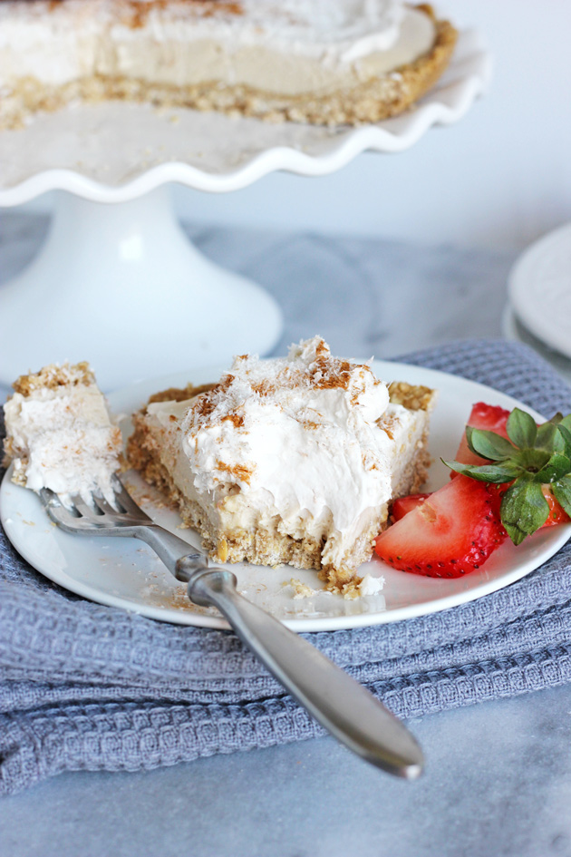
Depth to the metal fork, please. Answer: 395 mm
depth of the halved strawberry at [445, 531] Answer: 449 mm
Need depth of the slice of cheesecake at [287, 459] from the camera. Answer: 453 mm
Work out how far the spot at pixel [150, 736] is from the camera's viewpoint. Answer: 415 mm
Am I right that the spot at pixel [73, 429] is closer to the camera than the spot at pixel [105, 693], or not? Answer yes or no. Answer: no
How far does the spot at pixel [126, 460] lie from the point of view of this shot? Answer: 517 mm
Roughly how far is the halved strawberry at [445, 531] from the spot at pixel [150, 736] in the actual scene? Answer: 113 mm
